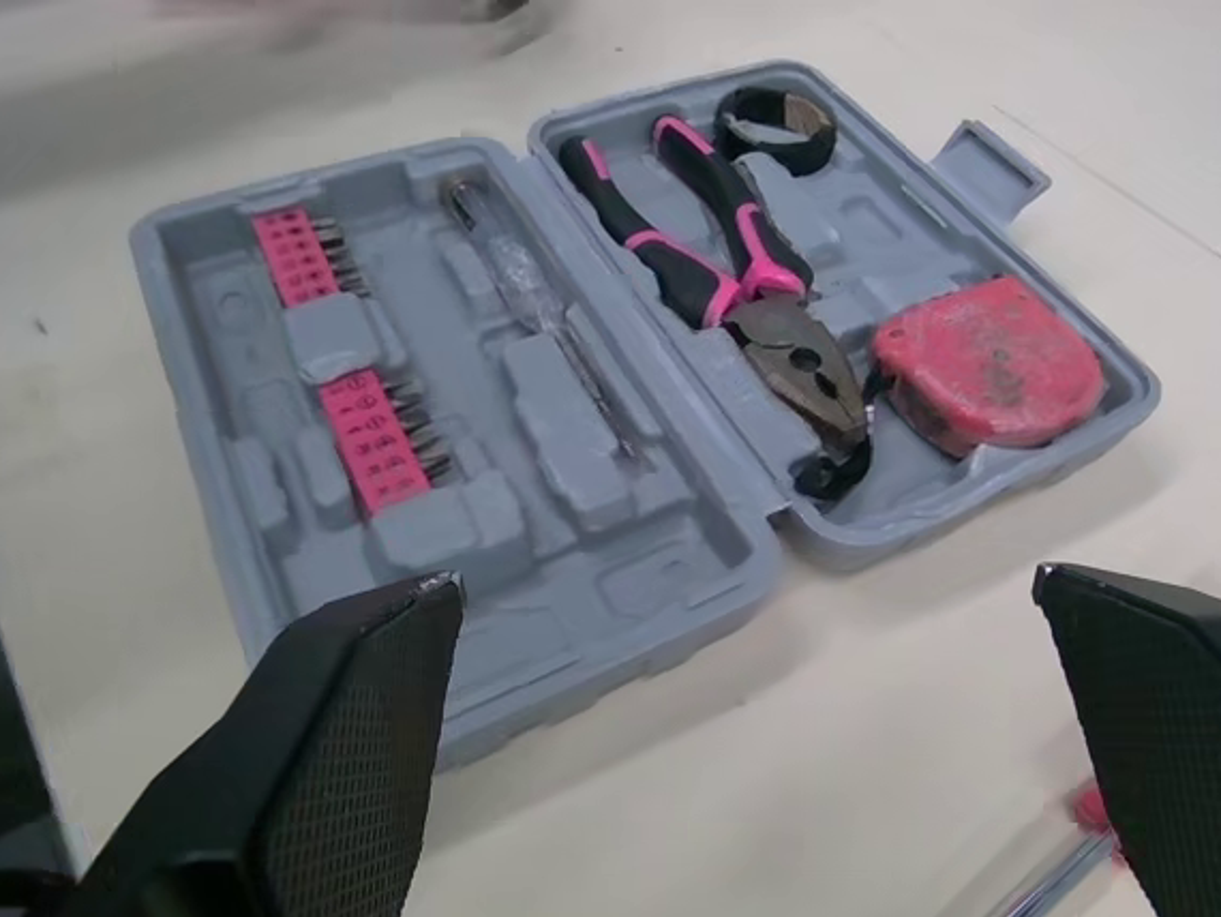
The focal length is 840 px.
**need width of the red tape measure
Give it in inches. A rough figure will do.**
About 2in.

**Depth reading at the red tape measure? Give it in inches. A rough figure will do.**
9in, roughly.

